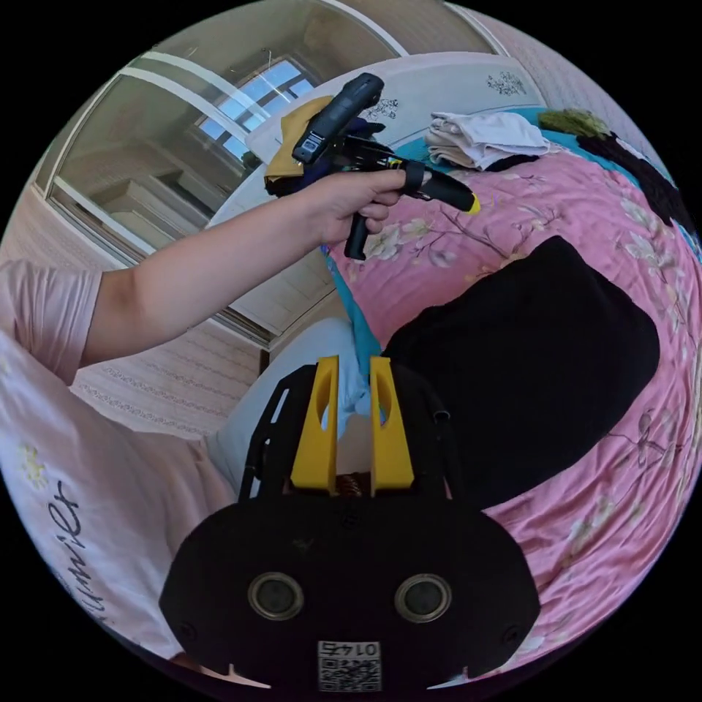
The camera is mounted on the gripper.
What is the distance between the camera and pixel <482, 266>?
around 27.3 cm
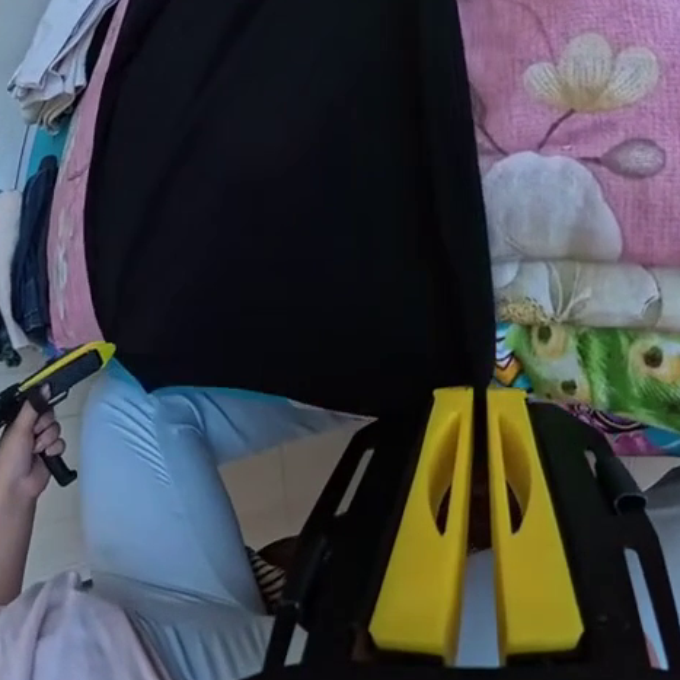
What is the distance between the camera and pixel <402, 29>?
around 17.1 cm
